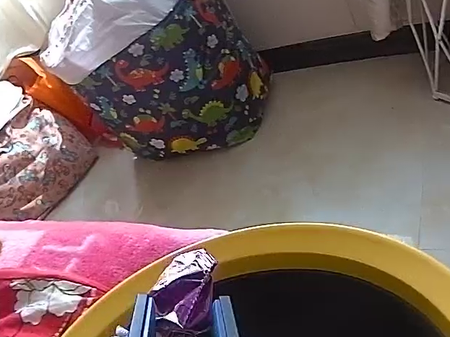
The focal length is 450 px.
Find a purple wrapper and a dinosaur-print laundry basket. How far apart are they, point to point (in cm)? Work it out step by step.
Purple wrapper: pixel (184, 287), depth ≈ 13.5 cm
Dinosaur-print laundry basket: pixel (188, 85), depth ≈ 115.3 cm
Difference in the image plane ≈ 33.4 cm
Depth difference = 115.3 - 13.5 = 101.8 cm
Straight-line distance = √(difference in the image plane² + depth difference²) = √(33.4² + 101.8²) = 107.1 cm
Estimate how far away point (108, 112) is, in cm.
129.2
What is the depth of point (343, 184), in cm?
100.0
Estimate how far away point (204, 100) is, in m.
1.189
